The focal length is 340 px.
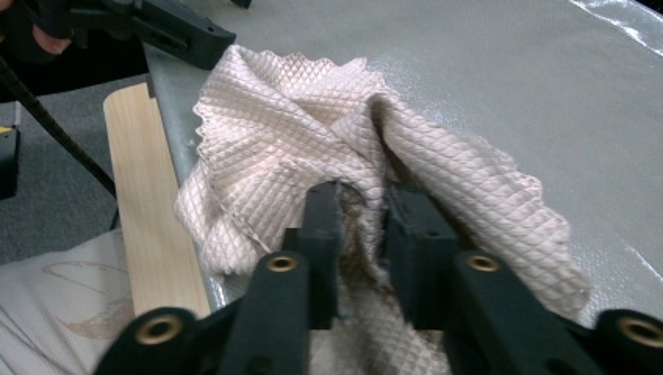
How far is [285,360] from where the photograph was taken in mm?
47

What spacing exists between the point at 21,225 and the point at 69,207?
0.430 feet

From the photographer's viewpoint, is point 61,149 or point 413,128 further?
point 61,149

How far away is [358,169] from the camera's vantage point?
0.10m

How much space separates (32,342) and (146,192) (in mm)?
160

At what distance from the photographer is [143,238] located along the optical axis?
31.9 centimetres

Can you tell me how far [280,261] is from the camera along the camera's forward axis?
68 millimetres

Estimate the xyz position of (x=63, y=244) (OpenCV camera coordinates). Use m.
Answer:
(-0.765, 0.165, 0.964)

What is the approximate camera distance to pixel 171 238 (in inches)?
12.57

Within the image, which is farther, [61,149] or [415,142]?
[61,149]

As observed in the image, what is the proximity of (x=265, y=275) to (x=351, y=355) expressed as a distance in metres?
0.04

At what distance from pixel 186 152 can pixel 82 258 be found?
0.31m

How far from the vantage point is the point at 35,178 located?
3.548 ft

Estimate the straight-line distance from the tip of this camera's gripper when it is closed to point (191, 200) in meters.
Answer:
0.06

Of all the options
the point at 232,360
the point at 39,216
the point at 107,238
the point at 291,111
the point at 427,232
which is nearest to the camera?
the point at 232,360

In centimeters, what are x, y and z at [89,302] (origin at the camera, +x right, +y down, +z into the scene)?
(-23.5, 11.2, 32.8)

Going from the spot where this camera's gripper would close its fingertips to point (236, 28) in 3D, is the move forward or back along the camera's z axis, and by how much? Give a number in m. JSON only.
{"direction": "forward", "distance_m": 0.096}

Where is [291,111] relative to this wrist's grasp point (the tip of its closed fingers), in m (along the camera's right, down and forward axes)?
(-0.022, -0.032, 0.001)

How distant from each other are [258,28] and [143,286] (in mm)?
235

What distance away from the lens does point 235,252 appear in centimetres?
10.1

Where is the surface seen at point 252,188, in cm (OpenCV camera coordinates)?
(-2.4, 0.0, 10.4)

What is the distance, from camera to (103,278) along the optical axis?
342 mm

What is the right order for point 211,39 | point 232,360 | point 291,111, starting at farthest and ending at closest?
1. point 211,39
2. point 291,111
3. point 232,360

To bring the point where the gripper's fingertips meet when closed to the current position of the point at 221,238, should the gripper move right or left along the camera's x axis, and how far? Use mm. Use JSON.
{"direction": "left", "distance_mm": 42}

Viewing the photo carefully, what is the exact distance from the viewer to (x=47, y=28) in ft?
0.46

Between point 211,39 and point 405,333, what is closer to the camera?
point 405,333

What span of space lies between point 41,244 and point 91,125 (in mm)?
459
